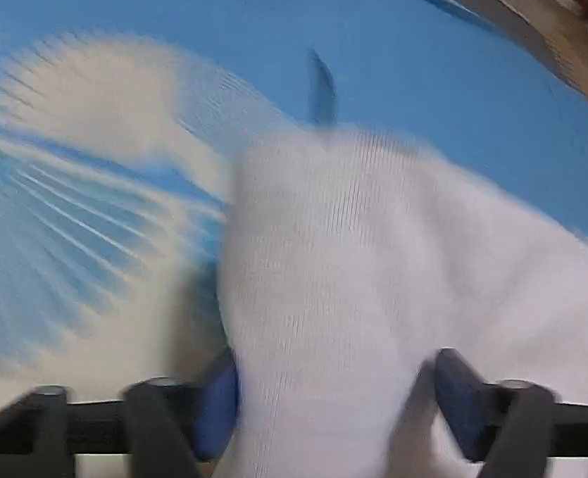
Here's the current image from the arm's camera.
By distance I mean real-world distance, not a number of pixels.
The point at 518,130 and the point at 53,260 sit about 67.7 cm from each other.
The point at 301,5 sits 58.4 cm from the camera.
Of the point at 519,21 and the point at 518,130, the one in front from the camera's view is the point at 518,130.
The direct distance between the point at 245,129 and the point at 519,21 works out to 105.9 cm.
Along the camera's viewing axis, the point at 37,120 is 31.1 cm out.
Comparing how far the point at 27,191 and the point at 245,129 are from the camera, the farther is the point at 245,129.
